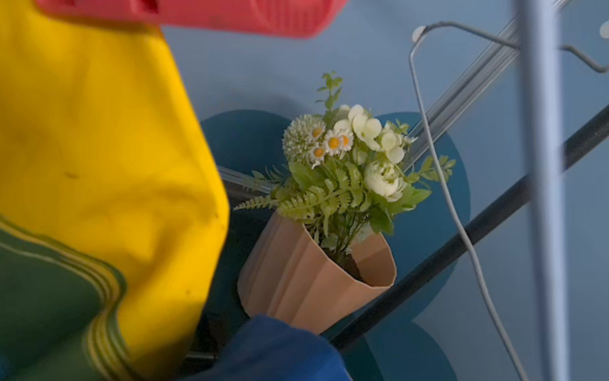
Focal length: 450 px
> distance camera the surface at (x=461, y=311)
Roughly 739 mm from the viewpoint.
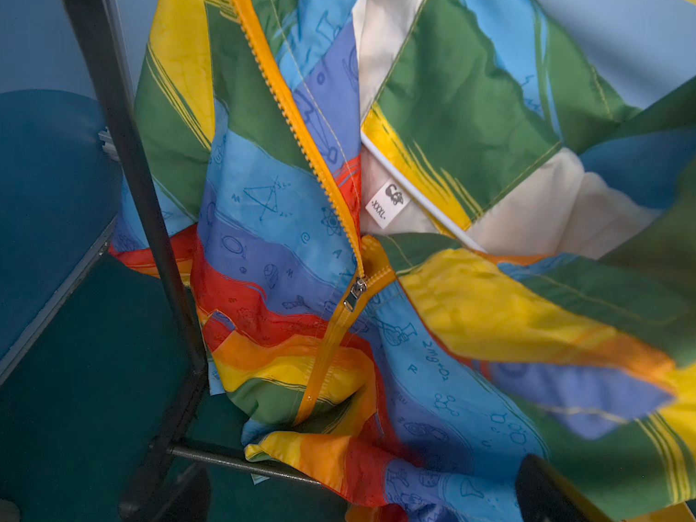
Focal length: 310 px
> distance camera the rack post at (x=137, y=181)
Roughly 209 mm from the viewpoint.
